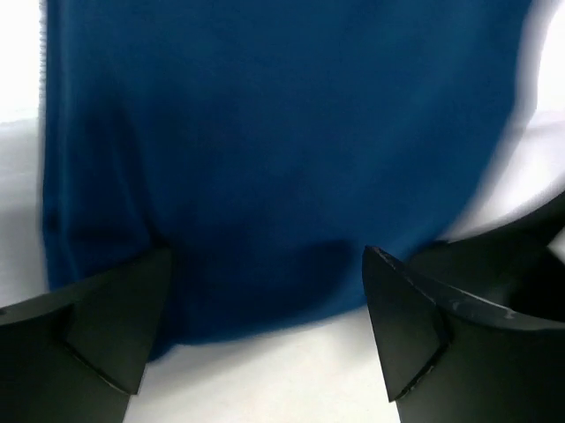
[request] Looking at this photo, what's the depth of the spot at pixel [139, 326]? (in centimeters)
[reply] about 12.0 centimeters
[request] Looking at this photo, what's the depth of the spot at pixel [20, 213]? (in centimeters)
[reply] about 12.4 centimeters
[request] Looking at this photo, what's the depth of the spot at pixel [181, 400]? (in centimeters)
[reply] about 17.8 centimeters
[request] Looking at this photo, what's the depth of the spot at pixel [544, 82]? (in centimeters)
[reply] about 26.1 centimeters
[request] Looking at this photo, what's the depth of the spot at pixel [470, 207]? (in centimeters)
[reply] about 24.8 centimeters
